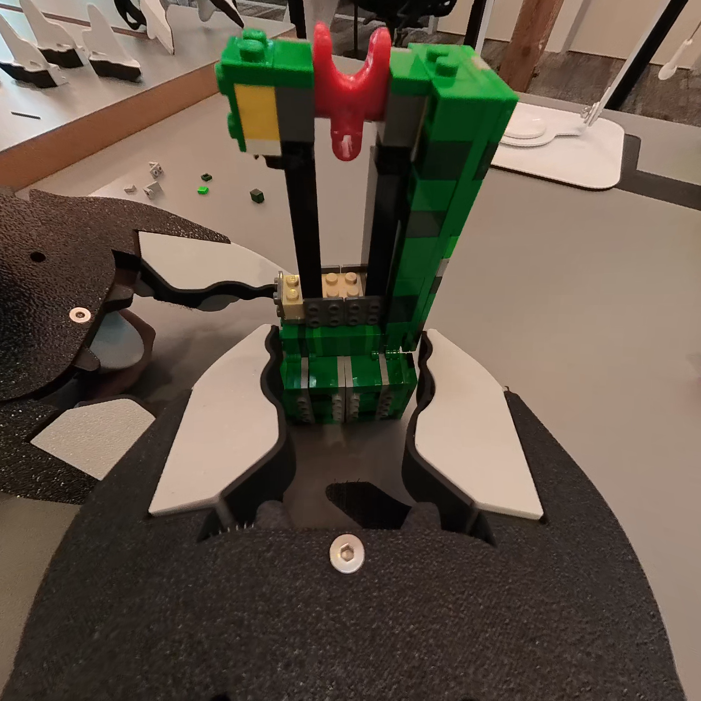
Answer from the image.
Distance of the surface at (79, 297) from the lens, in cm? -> About 10.7 cm from the camera.
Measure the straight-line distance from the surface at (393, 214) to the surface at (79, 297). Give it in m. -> The distance is about 0.115 m.
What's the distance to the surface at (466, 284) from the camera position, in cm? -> That's 22.7 cm.
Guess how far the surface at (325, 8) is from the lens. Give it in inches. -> The depth is 72.3 in.
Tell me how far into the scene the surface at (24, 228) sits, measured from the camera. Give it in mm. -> The surface at (24, 228) sits about 102 mm away.
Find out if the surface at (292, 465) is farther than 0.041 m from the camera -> Yes
